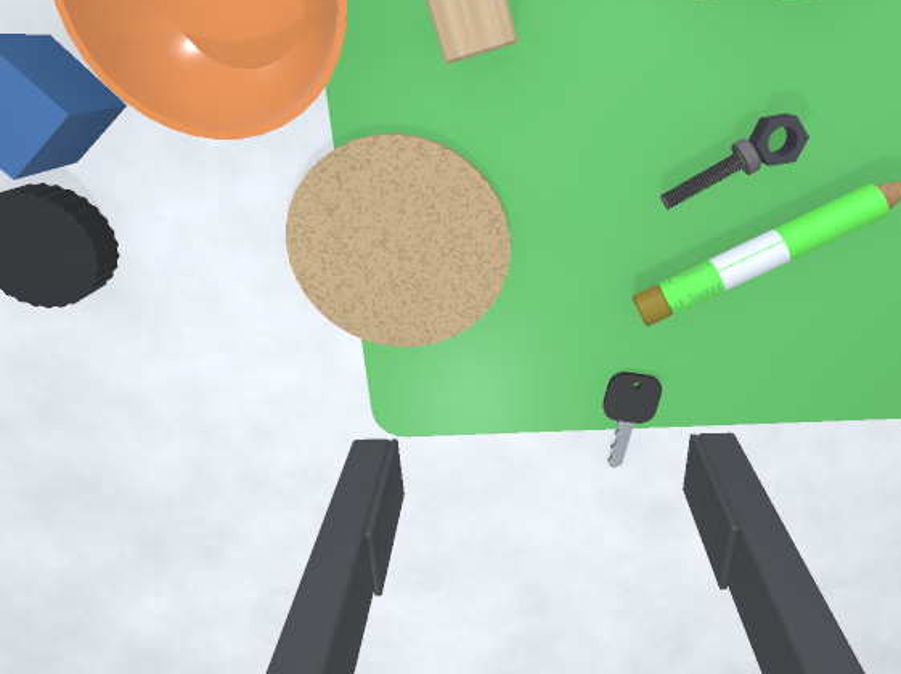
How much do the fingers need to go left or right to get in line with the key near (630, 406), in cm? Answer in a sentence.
Relative to the jaws, the side-to-side position of the key near (630, 406) is 5.4 cm to the right.
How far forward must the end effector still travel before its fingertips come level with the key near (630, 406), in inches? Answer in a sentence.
In the pointing direction, the distance still to close between the jaws and the key near (630, 406) is 5.5 in.
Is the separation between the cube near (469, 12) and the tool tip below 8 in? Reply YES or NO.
YES
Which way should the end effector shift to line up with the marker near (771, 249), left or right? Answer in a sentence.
Relative to the end effector, the marker near (771, 249) falls on the right.
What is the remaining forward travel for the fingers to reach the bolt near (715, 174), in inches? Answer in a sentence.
For the fingertips to be even with the bolt near (715, 174), the arm must advance 5.4 in.
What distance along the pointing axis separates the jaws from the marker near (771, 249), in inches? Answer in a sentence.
The along-axis distance from the fingertips to the marker near (771, 249) works out to 5.2 in.
